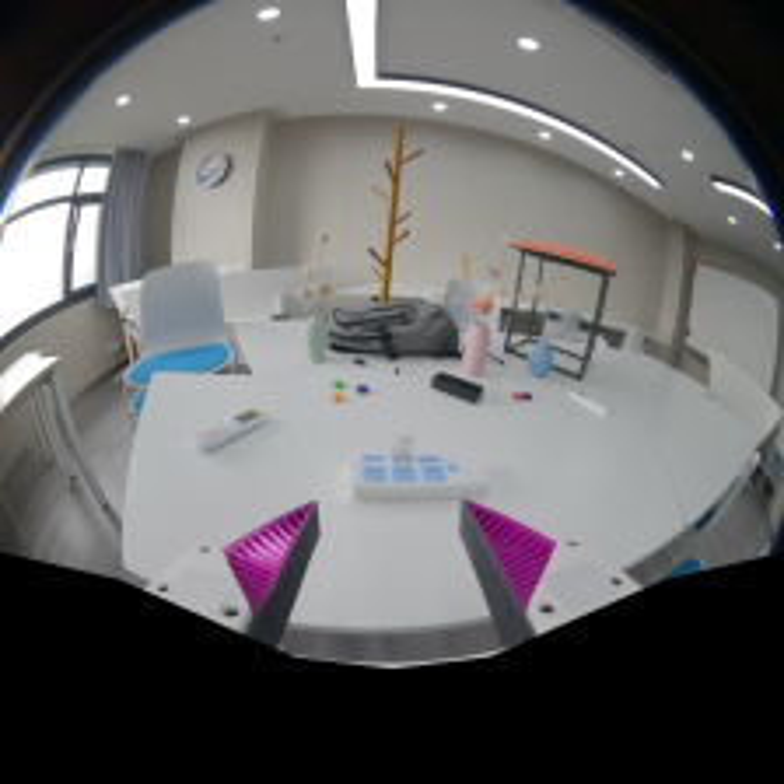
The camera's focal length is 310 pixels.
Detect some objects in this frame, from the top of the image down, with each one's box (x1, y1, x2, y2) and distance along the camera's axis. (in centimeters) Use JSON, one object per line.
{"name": "wooden coat rack", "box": [368, 122, 424, 301], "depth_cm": 141.0}
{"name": "wall clock", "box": [196, 154, 231, 189], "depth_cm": 188.1}
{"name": "blue and white chair", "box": [122, 262, 234, 416], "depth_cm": 107.5}
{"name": "gray backpack", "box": [329, 298, 458, 360], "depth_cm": 97.6}
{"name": "green vase", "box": [308, 312, 329, 364], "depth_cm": 88.1}
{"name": "pink vase", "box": [462, 322, 490, 378], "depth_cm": 88.3}
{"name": "blue and white chair", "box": [623, 326, 644, 354], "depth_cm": 267.3}
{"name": "blue vase", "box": [528, 336, 553, 378], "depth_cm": 95.7}
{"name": "black eyeglass case", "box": [430, 374, 483, 402], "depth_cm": 78.1}
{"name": "white remote control", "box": [192, 410, 270, 452], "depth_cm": 47.3}
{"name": "white power strip", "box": [350, 455, 486, 500], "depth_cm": 44.2}

